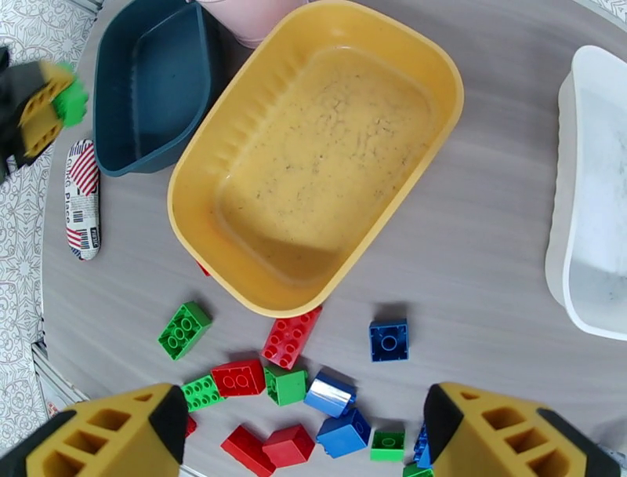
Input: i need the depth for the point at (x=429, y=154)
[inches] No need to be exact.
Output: I'd estimate 8in.
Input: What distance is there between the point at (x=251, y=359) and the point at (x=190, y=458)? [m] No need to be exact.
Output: 0.21m or so.
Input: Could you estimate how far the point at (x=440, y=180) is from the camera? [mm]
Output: The depth is 261mm.
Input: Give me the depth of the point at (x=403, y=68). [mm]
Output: 258mm from the camera.
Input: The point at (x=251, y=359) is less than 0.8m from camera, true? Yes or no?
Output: yes
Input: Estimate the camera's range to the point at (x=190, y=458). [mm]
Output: Roughly 353mm.
